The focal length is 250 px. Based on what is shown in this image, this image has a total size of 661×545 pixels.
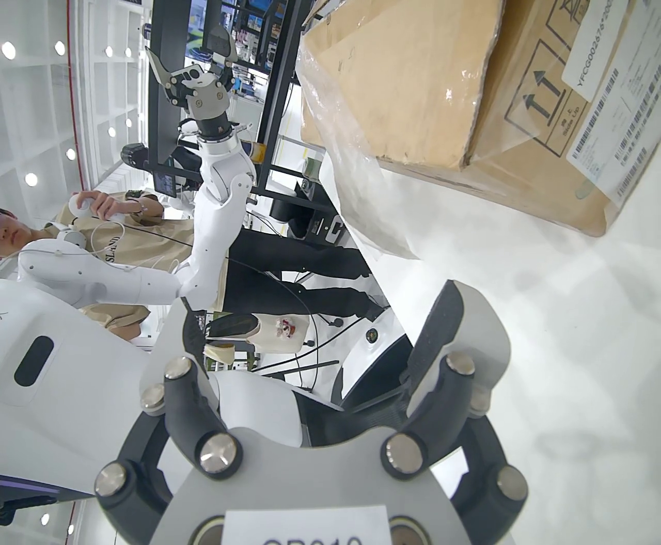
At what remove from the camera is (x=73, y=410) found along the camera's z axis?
0.979 feet

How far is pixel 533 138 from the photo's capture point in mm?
110

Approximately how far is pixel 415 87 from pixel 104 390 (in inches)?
19.09

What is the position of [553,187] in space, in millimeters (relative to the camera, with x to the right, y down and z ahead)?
(130, -49, 129)

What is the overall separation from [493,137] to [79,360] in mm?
494

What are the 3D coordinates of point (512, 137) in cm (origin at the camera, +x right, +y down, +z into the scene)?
(8.6, -6.2, 10.5)

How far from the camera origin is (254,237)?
38.41 inches

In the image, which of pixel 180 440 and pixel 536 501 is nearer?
pixel 180 440

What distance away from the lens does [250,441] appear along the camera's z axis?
0.061 m

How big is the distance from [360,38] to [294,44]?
64.7 centimetres

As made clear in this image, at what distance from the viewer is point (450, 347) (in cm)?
7.6

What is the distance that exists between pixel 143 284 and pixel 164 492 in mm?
595

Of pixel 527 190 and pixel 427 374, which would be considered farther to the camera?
pixel 527 190

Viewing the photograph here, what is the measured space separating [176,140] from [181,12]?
0.377m

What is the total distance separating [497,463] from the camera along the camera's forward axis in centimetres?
6.6

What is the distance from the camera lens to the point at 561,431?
0.596ft

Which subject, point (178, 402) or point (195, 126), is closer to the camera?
point (178, 402)

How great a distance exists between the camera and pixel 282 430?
1.541 feet

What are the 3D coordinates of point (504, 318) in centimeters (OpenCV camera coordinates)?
(17.8, 4.2, 23.6)

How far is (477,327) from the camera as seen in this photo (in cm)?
7.8

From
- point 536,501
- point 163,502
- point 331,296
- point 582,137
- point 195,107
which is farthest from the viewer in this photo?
point 331,296

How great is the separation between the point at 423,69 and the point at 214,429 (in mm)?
175

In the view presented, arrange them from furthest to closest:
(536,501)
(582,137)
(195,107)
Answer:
(195,107), (536,501), (582,137)
